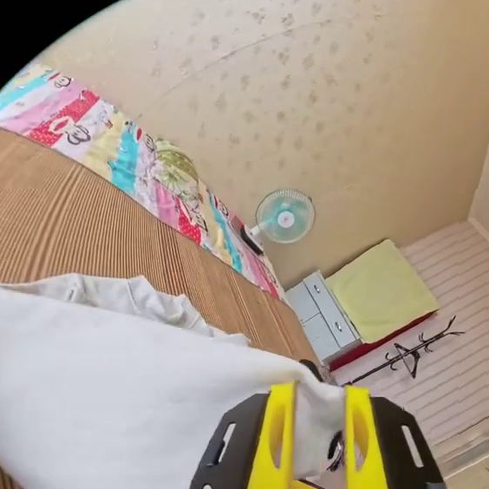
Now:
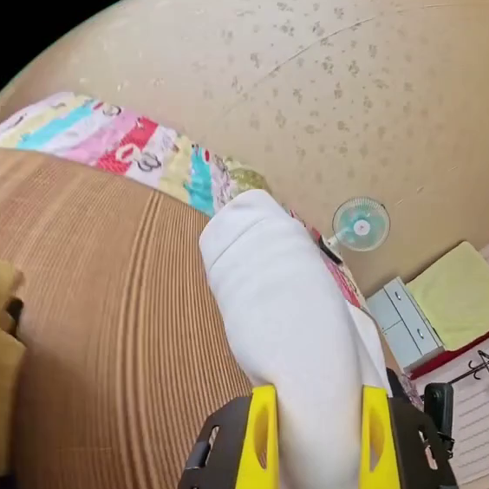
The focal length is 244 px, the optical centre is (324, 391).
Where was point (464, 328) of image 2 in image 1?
[382, 321]
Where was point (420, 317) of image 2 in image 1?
[339, 311]
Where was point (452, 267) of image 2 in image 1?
[372, 263]
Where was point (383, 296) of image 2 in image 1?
[302, 289]
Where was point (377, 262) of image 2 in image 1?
[298, 255]
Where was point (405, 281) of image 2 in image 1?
[325, 275]
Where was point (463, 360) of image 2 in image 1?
[380, 352]
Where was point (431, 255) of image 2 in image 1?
[352, 251]
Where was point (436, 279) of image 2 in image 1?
[356, 275]
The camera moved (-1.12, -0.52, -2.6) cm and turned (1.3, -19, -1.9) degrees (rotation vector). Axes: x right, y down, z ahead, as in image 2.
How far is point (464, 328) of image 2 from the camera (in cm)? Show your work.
In image 1: (382, 321)
Lens distortion: too large to triangulate
Depth by eye ~ 230.5 cm
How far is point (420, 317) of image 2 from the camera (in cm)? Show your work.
In image 1: (339, 311)
Lens distortion: too large to triangulate
Depth by eye ~ 242.6 cm
